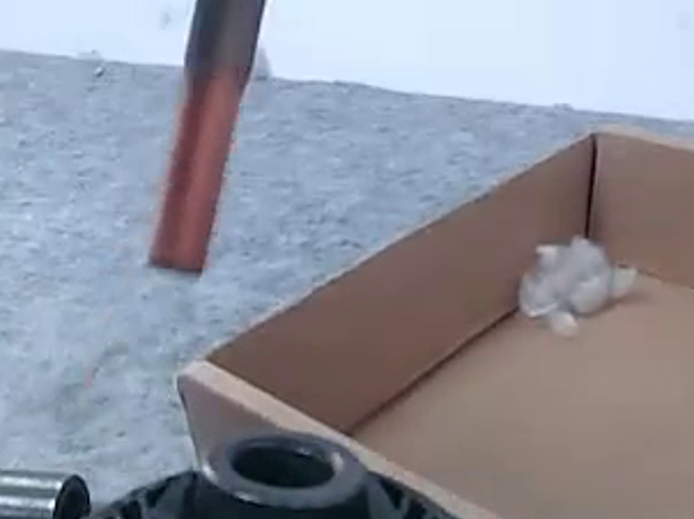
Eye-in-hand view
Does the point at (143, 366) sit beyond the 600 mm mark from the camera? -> no
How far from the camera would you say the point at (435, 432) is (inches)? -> That's 9.0 in.
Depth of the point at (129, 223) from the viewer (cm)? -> About 34.1 cm from the camera.
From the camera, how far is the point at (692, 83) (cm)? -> About 38.8 cm.
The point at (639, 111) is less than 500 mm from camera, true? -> yes
